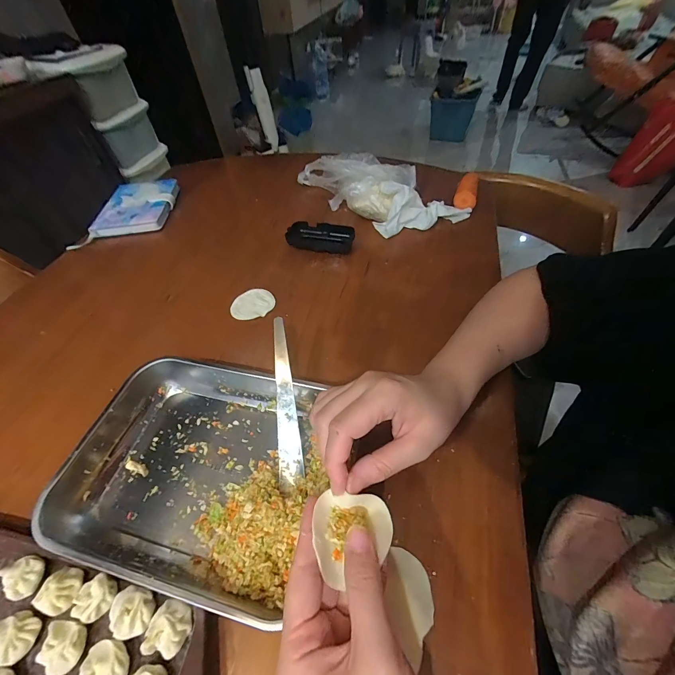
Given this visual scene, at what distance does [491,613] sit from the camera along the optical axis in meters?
0.237

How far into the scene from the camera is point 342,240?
530 mm

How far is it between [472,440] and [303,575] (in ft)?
0.659

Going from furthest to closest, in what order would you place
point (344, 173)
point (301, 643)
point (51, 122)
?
point (51, 122), point (344, 173), point (301, 643)

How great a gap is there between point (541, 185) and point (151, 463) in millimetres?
1006

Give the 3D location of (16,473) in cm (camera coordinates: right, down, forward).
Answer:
(-34.2, 14.4, 33.9)

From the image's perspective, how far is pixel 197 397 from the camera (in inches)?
14.39

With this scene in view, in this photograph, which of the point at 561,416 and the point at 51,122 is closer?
the point at 561,416

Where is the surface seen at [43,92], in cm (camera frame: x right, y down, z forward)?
(-105.9, -88.1, 114.8)

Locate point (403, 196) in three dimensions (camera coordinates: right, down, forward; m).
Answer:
(0.109, -0.235, 0.530)

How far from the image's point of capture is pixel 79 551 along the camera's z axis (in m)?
0.247

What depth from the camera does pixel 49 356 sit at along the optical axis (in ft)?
1.445

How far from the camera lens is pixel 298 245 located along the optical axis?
530 mm

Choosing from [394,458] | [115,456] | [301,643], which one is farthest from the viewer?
[115,456]

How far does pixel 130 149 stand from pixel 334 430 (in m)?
1.835

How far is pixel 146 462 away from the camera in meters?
0.325

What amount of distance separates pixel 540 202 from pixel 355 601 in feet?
3.268

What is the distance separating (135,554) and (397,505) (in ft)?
0.718

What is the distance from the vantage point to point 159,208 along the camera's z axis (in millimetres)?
618

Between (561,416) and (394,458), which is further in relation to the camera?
(561,416)

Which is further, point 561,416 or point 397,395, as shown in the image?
point 561,416

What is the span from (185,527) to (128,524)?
0.174 feet

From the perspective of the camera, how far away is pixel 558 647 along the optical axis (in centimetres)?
30.9
